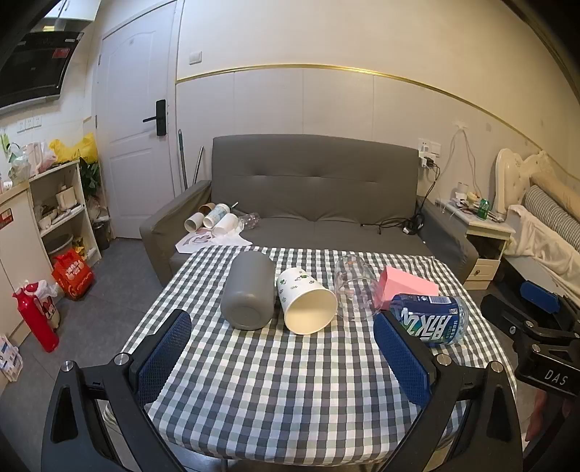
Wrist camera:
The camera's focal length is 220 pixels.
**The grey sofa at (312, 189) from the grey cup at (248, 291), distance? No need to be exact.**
950 millimetres

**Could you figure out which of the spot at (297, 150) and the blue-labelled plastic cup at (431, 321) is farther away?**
the spot at (297, 150)

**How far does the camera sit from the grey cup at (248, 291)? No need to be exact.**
268 millimetres

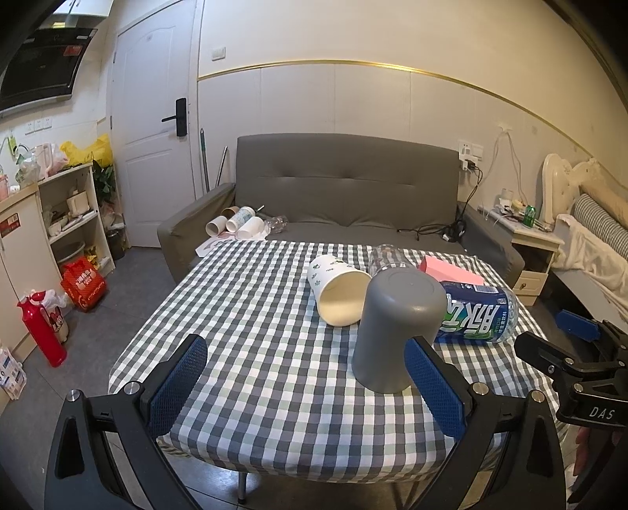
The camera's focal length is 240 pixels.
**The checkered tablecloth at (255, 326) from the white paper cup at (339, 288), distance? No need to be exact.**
109 millimetres

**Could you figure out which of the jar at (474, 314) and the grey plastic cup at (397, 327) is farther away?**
the jar

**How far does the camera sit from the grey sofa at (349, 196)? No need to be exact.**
1113 millimetres

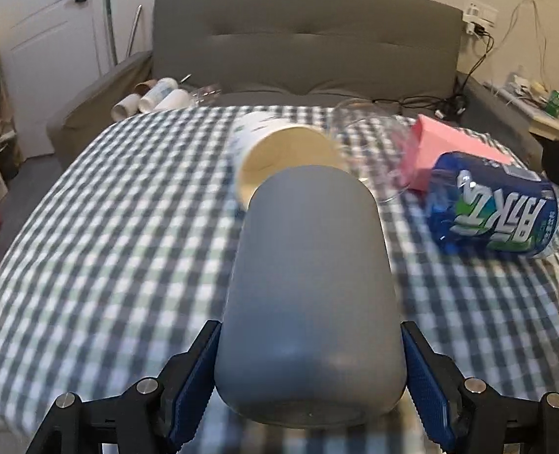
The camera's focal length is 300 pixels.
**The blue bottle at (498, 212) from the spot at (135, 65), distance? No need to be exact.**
1173 millimetres

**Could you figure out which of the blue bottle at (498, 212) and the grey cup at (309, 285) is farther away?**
the blue bottle

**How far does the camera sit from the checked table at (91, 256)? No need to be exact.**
190 millimetres

